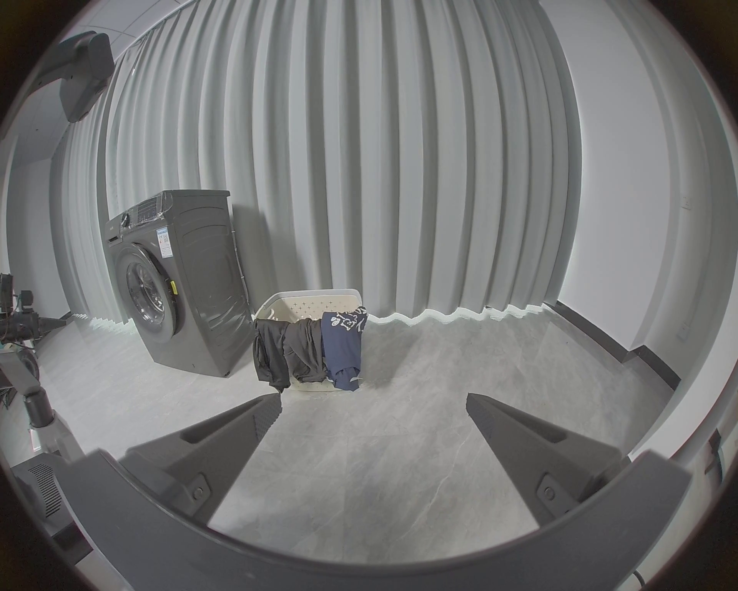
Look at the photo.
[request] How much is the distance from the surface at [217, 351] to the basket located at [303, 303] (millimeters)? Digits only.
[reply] 467
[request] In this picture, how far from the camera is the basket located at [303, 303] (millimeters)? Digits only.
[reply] 858
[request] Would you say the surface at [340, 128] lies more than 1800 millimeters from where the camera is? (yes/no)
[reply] no
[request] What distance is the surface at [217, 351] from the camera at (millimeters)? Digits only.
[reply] 761
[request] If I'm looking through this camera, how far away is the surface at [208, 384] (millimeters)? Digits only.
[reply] 744
